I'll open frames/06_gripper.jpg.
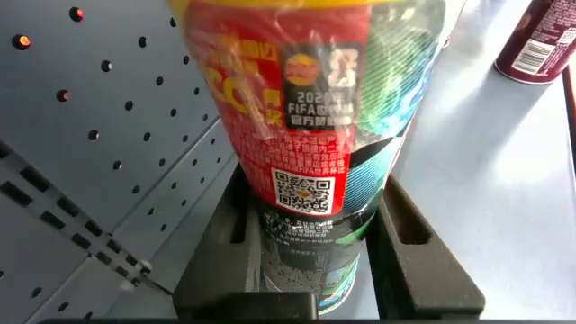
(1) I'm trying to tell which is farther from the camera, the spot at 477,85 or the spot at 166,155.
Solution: the spot at 477,85
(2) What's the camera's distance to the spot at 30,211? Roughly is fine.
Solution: ~15 centimeters
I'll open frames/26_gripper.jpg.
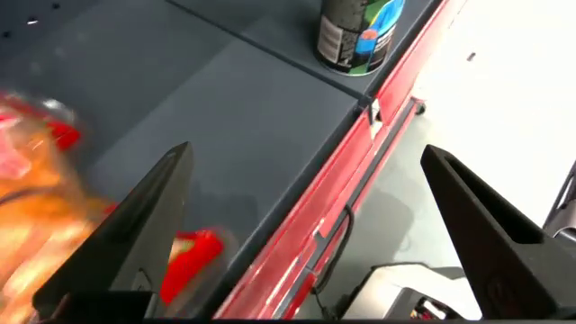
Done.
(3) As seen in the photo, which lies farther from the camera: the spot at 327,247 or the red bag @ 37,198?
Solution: the spot at 327,247
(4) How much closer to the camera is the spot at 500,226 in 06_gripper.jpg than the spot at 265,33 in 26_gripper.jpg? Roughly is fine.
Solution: 6 centimeters
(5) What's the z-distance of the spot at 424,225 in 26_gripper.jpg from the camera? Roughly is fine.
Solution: ~116 centimeters
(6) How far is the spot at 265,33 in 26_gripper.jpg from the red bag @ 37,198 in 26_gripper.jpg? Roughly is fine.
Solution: ~23 centimeters
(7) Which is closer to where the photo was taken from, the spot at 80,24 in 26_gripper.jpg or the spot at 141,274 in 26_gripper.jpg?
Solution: the spot at 141,274 in 26_gripper.jpg
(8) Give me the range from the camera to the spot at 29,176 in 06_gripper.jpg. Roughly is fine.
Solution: ~14 centimeters
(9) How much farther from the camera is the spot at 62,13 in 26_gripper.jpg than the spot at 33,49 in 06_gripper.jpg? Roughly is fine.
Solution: 17 centimeters
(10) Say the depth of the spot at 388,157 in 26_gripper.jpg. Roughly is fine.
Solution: ~122 centimeters
